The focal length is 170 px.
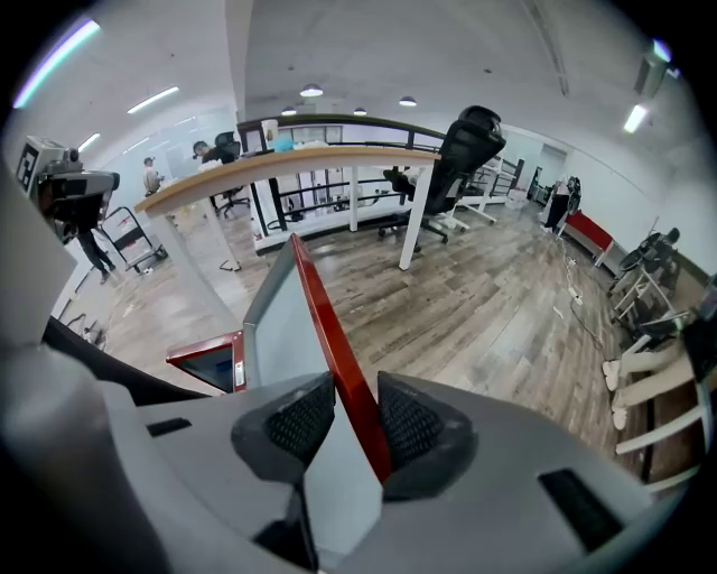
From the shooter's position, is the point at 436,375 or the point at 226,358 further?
the point at 436,375

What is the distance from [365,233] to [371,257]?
0.385 meters

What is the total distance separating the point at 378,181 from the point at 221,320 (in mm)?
1796

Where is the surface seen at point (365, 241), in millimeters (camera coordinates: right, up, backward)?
(77, 434, -1475)

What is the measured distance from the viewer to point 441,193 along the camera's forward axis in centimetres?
100.5

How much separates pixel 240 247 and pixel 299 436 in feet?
6.031

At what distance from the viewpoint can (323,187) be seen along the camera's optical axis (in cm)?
136.1

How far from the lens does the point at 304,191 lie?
129.1 cm

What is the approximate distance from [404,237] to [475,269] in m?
0.700

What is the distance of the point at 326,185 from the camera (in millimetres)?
1375

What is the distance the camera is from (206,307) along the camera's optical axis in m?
0.935

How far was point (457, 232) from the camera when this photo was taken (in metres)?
1.692

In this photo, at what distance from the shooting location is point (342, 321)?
90.6 centimetres

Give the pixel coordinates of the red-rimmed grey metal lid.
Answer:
(282, 326)

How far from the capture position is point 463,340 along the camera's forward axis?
0.816m

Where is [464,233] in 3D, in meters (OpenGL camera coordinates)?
(1.217, 0.642, -1.684)

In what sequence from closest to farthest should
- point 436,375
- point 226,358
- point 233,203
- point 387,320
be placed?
point 226,358 < point 436,375 < point 387,320 < point 233,203

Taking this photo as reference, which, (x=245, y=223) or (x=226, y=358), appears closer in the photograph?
(x=226, y=358)
